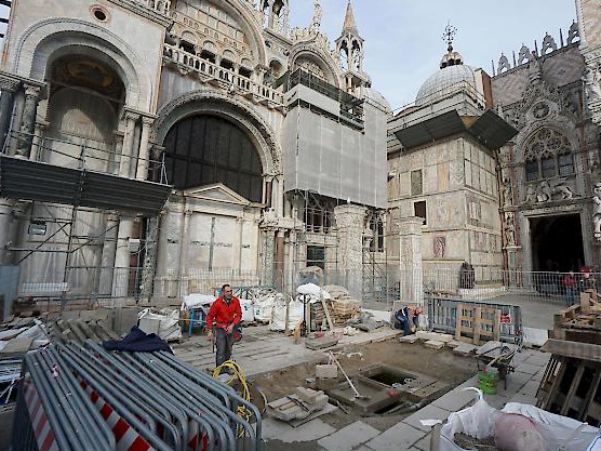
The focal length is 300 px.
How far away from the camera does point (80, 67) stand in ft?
44.6

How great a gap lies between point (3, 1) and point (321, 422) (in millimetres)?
17442

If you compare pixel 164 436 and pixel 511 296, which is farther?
pixel 511 296

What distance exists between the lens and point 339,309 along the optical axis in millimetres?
11266

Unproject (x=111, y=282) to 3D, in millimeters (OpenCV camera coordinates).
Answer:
(-6970, 2130, 11802)

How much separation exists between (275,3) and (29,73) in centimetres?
1700

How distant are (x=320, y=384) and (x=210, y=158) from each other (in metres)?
13.4

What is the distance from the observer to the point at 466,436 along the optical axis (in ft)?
8.66

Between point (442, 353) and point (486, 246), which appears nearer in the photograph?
point (442, 353)

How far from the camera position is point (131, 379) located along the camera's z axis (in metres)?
2.93

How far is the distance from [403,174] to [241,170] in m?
12.5

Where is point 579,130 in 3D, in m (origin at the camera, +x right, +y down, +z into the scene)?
(18.21, -6.19, 18.51)

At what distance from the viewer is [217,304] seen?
22.3ft

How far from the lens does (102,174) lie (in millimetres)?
9963

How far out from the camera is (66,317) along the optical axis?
870cm

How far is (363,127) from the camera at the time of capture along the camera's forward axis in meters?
21.2

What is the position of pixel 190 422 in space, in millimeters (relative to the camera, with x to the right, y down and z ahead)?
(-826, 1500, 2377)

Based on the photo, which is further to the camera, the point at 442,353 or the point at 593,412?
the point at 442,353

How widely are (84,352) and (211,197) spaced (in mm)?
12474

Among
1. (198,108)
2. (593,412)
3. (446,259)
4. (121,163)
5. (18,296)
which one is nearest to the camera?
(593,412)

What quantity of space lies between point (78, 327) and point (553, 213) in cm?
2508

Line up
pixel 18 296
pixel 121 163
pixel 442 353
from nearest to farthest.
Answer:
pixel 442 353 → pixel 18 296 → pixel 121 163

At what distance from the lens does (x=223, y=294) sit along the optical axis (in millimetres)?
6952
